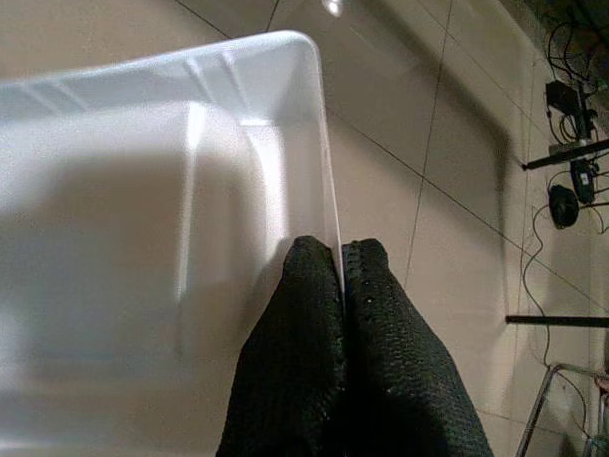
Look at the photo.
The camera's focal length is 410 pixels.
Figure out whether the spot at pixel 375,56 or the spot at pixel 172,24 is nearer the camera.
spot at pixel 172,24
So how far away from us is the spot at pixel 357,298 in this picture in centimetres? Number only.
6.9
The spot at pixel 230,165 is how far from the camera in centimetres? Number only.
11.6
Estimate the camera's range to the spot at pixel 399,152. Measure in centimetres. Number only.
101.1
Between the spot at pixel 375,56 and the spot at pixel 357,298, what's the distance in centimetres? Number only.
104.6
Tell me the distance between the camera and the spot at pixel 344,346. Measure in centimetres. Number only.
6.2
